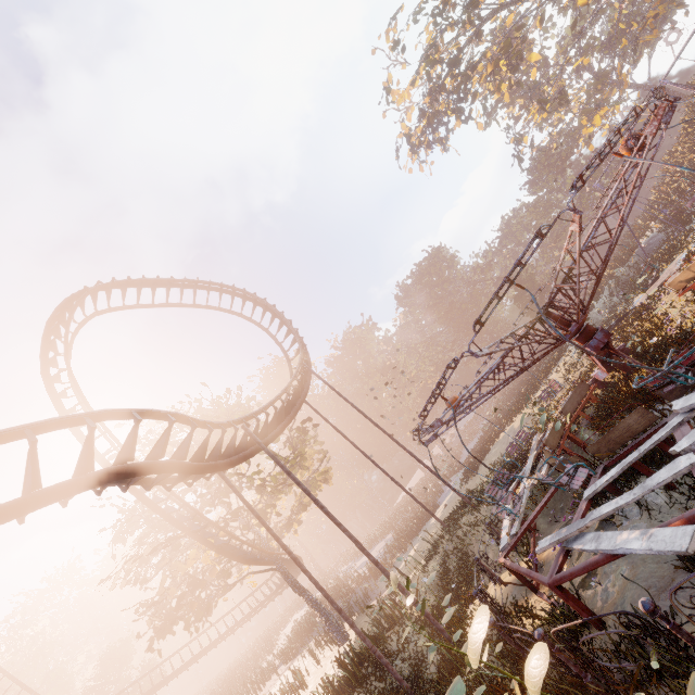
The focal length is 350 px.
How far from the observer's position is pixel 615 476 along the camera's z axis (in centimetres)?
624

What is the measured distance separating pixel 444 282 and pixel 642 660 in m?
65.7

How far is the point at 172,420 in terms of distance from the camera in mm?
9422

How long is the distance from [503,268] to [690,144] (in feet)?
104

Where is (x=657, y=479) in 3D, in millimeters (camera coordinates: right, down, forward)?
(4402, 1873, 4934)

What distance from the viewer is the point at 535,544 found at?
10.9 metres

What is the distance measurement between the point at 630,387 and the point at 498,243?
65.9 metres

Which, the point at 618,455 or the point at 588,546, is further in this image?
the point at 618,455

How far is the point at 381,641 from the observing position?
1249 cm

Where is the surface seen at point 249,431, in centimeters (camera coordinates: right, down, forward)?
(-369, 316, 1304)

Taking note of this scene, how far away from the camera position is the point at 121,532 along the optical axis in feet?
70.1

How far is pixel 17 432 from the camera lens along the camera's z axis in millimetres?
6598

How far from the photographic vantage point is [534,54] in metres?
29.4

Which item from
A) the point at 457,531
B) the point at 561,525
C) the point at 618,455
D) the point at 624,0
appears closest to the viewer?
the point at 618,455

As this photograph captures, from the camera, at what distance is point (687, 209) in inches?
973

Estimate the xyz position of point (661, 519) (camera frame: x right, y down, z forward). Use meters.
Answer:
(5.53, 3.03, 6.12)

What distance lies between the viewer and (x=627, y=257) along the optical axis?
29516mm

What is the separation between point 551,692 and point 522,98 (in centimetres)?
6481

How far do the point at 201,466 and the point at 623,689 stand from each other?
1008 cm

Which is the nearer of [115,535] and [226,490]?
[226,490]

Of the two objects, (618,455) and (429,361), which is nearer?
(618,455)

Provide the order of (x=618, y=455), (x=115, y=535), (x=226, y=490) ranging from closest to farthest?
(x=618, y=455) < (x=226, y=490) < (x=115, y=535)

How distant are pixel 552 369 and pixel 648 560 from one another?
70.2 feet
